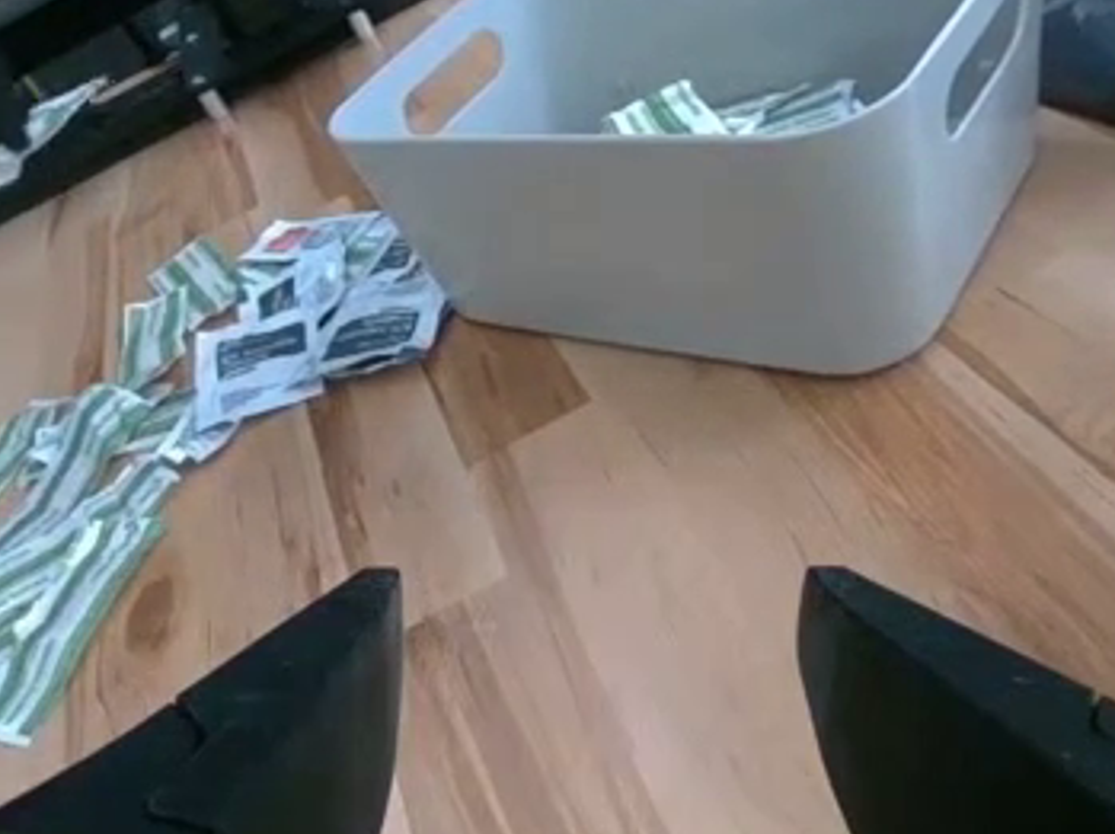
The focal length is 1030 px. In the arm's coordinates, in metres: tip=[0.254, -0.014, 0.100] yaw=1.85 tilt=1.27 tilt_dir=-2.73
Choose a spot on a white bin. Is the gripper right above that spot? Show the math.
White bin: at (765, 250)
Spot straight below the gripper: below the picture
Offset right in the picture ≈ 0.031 m
Offset up in the picture ≈ 0.155 m
Picture right, in the arm's axes = (cos(yaw), sin(yaw)) = (cos(1.85), sin(1.85)) = (-0.276, 0.961)
Picture up, in the arm's axes = (-sin(yaw), cos(yaw)) = (-0.961, -0.276)
Move = offset right × picture right + offset up × picture up = 0.031 × (-0.276, 0.961) + 0.155 × (-0.961, -0.276) = (-0.158, -0.013) m
Target = tip + move = (0.254, -0.014) + (-0.158, -0.013) = (0.096, -0.027) m
Length of the move = √((-0.158)² + (-0.013)²) = 0.159 m
Lined up (within 0.02 m)? 0.159 ≥ 0.02, so no
